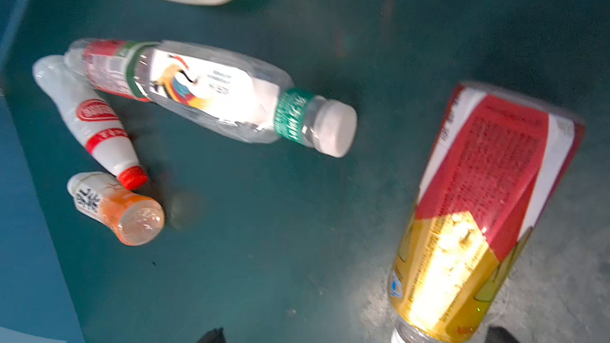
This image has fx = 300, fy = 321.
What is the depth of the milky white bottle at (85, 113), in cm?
38.4
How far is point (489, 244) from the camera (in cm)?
15.9
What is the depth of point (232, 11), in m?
0.309
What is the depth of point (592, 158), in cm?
18.4
